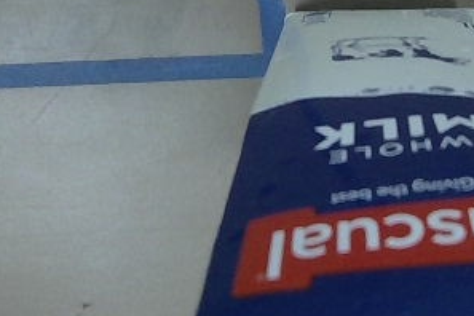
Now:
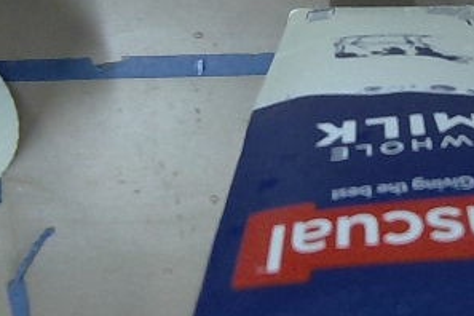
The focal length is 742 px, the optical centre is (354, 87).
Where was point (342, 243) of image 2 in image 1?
moved
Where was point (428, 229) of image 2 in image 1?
moved
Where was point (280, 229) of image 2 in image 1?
moved
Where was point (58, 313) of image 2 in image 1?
out of view
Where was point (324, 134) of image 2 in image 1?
moved
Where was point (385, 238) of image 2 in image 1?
moved
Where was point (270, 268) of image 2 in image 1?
moved
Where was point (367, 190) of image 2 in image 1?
moved
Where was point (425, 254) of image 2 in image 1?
moved
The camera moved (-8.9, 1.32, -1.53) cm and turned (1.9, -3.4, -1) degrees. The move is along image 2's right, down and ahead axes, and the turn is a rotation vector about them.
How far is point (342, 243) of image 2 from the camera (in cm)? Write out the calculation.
In image 1: it moved, so can't triangulate
Depth ≈ 13.0 cm
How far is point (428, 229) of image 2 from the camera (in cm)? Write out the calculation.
In image 1: it moved, so can't triangulate
Depth ≈ 13.2 cm
